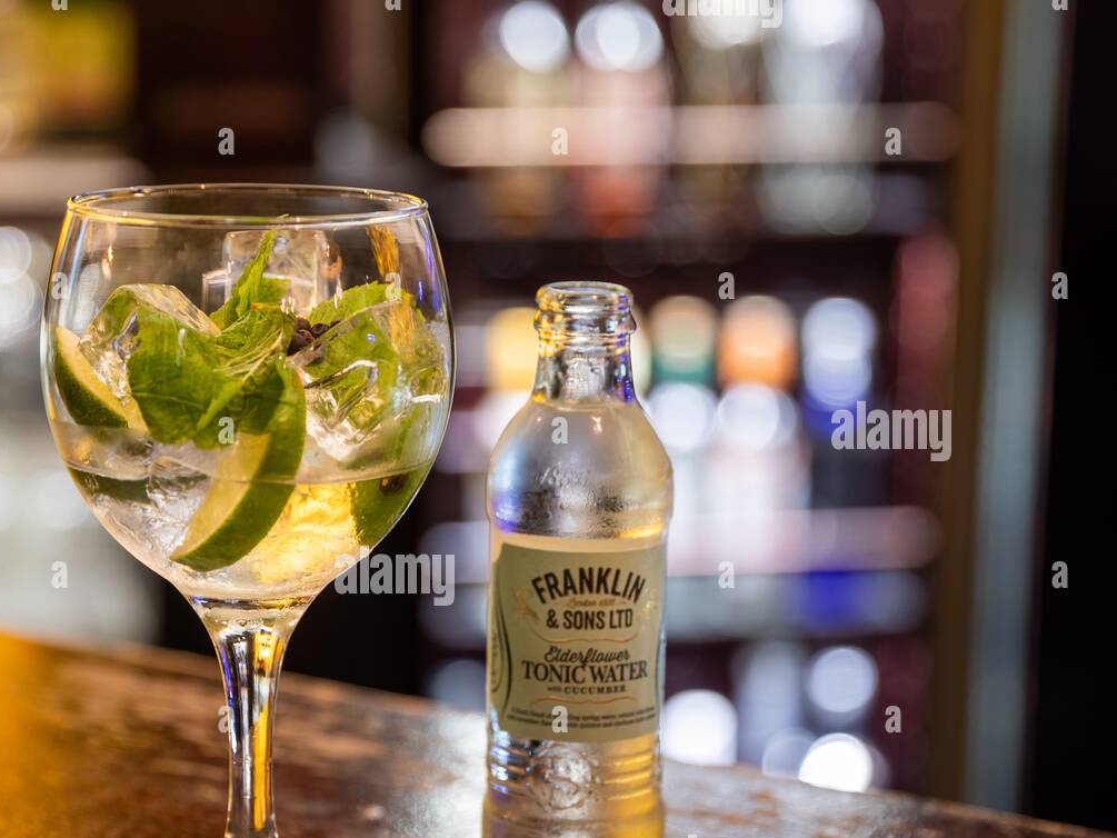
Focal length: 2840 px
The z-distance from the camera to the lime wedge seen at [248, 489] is 702 millimeters.
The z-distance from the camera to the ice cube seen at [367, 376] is 713 millimeters.
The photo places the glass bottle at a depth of 767 millimeters.
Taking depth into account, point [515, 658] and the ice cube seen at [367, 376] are 103 millimeters apart.
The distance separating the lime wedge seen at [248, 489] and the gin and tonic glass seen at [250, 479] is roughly 3 millimeters.
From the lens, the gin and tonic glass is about 701 millimeters away.
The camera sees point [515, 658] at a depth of 775 millimeters.
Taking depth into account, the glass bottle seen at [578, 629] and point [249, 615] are 89 millimeters apart.
